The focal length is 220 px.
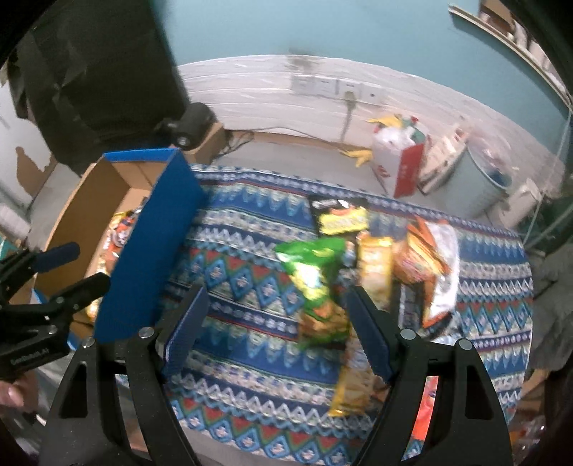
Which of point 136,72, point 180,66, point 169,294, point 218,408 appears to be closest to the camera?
point 218,408

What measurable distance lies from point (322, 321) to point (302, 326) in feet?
0.110

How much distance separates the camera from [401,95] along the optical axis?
0.574m

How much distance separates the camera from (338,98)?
0.686 meters

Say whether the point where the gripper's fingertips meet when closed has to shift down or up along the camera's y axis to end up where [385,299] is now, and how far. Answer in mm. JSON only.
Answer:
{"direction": "down", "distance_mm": 38}

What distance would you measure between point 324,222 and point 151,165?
0.296 metres

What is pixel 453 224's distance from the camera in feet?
0.918

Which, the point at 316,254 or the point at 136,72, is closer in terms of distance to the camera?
the point at 316,254

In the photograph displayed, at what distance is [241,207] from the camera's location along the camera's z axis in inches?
12.85

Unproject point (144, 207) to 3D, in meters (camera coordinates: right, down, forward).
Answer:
(-0.159, -0.030, 0.229)

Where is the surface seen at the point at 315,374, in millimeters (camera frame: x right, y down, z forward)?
(47, 176, 231)

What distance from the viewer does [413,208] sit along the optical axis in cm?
30.0

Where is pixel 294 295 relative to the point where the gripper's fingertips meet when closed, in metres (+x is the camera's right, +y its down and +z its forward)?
(0.022, 0.046, 0.152)

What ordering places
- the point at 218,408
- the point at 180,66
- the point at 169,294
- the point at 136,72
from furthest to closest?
1. the point at 180,66
2. the point at 136,72
3. the point at 169,294
4. the point at 218,408

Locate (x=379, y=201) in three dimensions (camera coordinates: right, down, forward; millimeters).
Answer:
(156, -48, 312)

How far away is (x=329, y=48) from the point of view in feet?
1.711

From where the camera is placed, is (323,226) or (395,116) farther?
(395,116)

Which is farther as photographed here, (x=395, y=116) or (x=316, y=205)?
(x=395, y=116)

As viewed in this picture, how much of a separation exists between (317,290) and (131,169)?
39.0 centimetres

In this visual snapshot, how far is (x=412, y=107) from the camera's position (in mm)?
591

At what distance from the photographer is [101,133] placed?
0.508 m

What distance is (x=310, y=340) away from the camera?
238mm

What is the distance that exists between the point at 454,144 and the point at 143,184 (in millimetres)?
949

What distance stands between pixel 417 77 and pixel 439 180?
1.317ft

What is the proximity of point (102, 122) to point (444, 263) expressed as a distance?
0.927 meters

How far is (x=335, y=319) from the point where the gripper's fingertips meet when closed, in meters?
0.128

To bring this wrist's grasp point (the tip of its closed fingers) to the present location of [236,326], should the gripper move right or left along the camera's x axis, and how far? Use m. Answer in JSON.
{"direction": "left", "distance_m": 0.053}
